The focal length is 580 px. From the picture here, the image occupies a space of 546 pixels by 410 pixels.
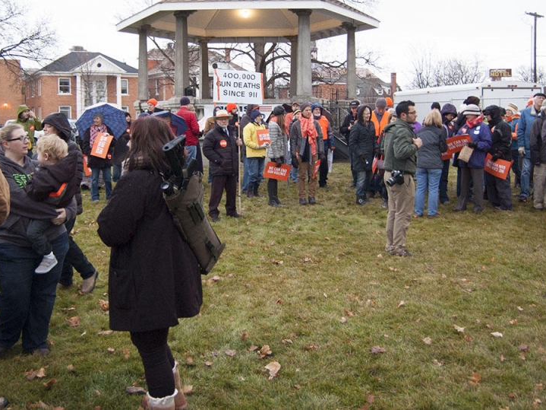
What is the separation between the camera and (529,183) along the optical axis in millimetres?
12860

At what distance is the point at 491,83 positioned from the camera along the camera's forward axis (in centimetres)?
2167

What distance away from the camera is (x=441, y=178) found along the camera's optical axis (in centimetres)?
1270

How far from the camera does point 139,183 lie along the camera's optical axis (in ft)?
11.2

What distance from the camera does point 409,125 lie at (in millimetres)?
8341

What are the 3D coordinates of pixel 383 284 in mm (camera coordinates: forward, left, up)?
(6985, -1302, -946)

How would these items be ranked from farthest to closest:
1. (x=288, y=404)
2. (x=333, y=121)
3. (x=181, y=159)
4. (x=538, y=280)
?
(x=333, y=121)
(x=538, y=280)
(x=288, y=404)
(x=181, y=159)

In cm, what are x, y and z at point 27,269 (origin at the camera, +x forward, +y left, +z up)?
(462, 200, -53)

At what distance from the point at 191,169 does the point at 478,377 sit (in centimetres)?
283

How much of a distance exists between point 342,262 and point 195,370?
370 cm

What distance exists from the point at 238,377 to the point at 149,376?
3.67 feet

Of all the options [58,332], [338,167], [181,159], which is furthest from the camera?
[338,167]

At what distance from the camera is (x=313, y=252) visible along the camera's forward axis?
8.53 m

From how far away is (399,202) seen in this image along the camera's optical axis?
26.6ft

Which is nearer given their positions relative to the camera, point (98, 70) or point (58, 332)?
point (58, 332)

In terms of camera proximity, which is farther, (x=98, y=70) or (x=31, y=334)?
(x=98, y=70)

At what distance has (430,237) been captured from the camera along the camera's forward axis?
953 cm

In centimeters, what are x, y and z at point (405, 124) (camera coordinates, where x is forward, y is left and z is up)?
(823, -184, 112)

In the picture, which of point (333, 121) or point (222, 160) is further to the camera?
point (333, 121)

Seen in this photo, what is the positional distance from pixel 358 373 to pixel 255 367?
32.8 inches

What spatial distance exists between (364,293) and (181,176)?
3.78m

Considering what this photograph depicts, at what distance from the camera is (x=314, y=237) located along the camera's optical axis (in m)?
9.49

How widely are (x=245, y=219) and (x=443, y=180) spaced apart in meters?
4.66
